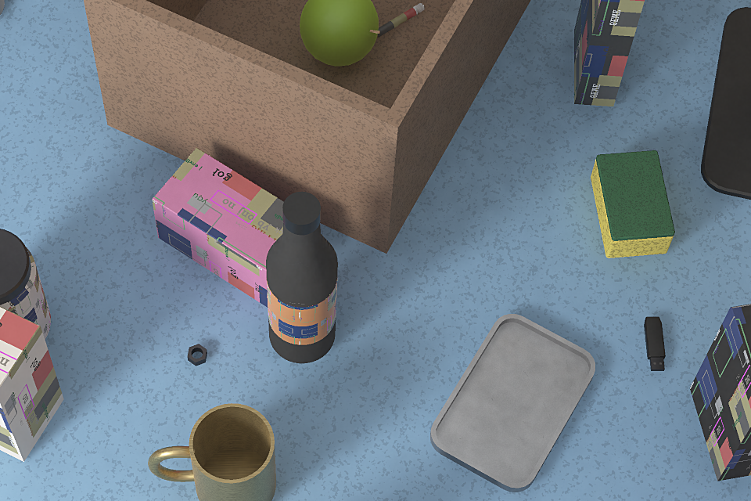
depth at the plug seen at x=655, y=343 ... 1.54 m
d(point x=178, y=198, the box seen at x=220, y=221) ... 0.04 m
lens-to-mug seen at x=225, y=455 distance ... 1.48 m
